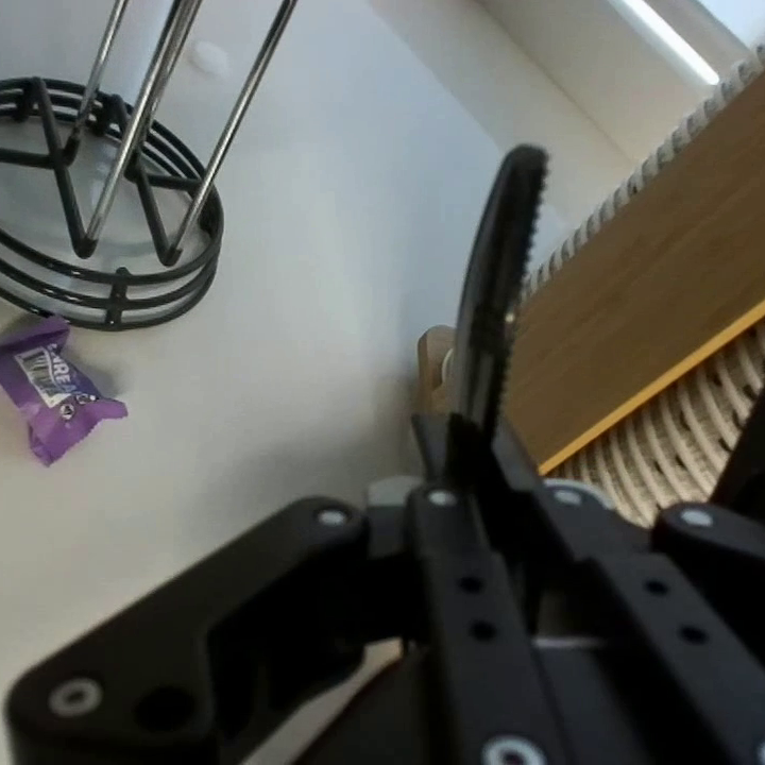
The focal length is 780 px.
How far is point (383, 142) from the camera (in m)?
0.684
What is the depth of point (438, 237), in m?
0.634
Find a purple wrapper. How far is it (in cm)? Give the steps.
Position in the image: (18, 362)
Endpoints: (7, 333), (82, 439)
Size in the image = √((82 − 7)² + (439 − 333)²) = 130 px
Physical size ≈ 6.3 cm
Depth = focal length × physical size / size in the image = 780 × 6.3 / 130 = 37.8 cm
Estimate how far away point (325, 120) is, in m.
0.656
